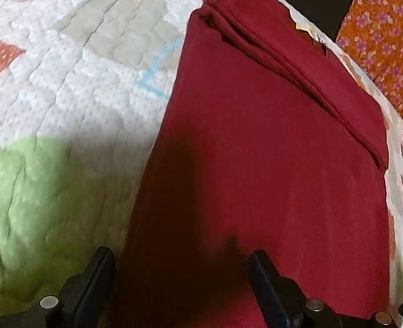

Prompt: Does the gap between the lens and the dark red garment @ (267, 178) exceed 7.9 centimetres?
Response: yes

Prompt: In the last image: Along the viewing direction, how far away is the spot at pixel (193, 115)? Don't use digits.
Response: eighteen centimetres

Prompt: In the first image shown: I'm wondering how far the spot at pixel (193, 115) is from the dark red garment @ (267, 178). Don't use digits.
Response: seven centimetres

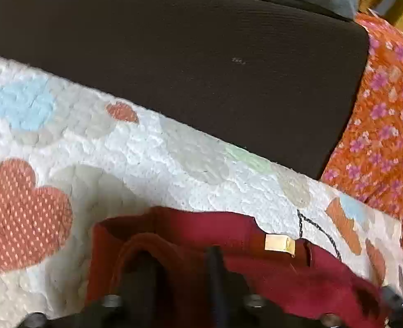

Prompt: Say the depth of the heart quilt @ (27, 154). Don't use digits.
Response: eighteen centimetres

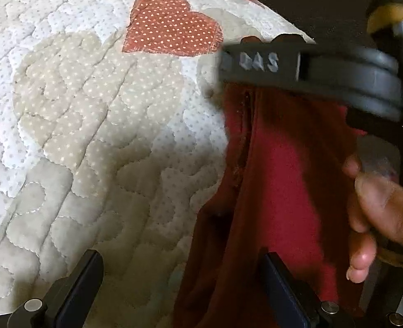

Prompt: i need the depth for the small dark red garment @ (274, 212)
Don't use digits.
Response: thirteen centimetres

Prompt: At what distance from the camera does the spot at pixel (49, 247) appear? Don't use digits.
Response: ten centimetres

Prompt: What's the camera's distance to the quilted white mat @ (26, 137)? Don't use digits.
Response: eleven centimetres

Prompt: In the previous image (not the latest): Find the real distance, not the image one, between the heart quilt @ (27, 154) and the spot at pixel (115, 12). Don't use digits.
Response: nineteen centimetres

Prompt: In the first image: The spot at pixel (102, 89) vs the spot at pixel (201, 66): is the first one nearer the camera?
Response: yes

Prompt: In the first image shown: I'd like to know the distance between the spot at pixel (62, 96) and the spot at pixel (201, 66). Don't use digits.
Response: twelve centimetres

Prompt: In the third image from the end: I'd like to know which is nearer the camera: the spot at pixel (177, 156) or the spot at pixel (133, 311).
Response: the spot at pixel (133, 311)

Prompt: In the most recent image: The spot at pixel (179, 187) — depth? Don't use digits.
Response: fourteen centimetres

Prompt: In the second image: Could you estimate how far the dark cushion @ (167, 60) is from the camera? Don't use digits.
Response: twenty-nine centimetres

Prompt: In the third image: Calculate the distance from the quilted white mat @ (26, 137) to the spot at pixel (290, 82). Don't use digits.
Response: thirteen centimetres

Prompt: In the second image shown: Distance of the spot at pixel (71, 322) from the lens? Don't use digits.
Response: six centimetres

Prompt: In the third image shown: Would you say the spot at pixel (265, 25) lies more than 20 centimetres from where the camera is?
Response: yes

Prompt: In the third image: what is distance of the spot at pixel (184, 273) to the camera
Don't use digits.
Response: twelve centimetres

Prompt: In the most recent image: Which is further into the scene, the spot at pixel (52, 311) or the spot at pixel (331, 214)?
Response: the spot at pixel (331, 214)

